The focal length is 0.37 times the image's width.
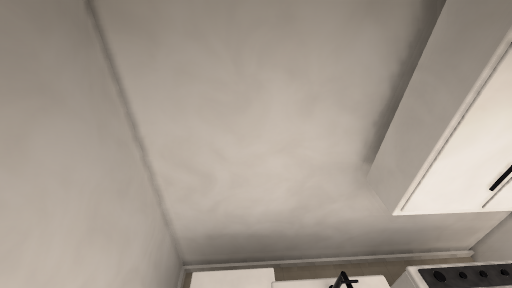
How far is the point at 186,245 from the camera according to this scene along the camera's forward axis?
2.010m

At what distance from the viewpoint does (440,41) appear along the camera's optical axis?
85.3 cm

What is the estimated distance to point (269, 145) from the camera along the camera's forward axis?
1.392m

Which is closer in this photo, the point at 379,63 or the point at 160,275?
the point at 379,63

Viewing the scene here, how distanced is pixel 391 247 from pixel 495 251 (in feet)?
3.475

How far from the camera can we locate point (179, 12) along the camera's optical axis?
0.936 meters

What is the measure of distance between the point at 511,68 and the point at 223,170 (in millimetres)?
1447

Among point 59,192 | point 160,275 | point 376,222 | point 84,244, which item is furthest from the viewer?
point 376,222

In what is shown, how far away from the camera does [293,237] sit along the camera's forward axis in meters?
2.052

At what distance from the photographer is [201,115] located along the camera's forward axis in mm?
1233

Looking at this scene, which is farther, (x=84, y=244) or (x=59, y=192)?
(x=84, y=244)

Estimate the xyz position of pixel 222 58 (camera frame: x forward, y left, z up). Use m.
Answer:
(1.059, 0.177, 0.451)

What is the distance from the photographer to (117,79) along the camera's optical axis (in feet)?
3.558

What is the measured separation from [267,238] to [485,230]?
7.953 ft

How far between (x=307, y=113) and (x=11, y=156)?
49.88 inches

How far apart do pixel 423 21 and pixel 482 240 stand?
2765mm

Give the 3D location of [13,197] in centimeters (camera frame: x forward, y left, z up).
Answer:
(59.2, 71.4, -15.8)

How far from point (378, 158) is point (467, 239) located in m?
2.209

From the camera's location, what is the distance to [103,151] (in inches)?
38.52

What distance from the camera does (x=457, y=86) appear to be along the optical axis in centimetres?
78.9

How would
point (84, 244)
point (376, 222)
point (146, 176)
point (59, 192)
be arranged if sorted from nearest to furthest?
point (59, 192), point (84, 244), point (146, 176), point (376, 222)

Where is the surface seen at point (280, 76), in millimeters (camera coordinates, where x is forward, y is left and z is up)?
(1131, -138, 380)
